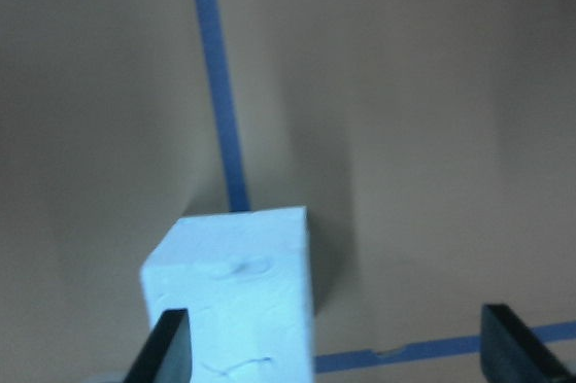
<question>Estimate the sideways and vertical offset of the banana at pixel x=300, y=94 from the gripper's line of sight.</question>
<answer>not in view</answer>
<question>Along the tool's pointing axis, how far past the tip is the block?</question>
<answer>about 1.3cm</answer>
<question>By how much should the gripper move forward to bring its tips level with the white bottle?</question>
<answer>not found</answer>
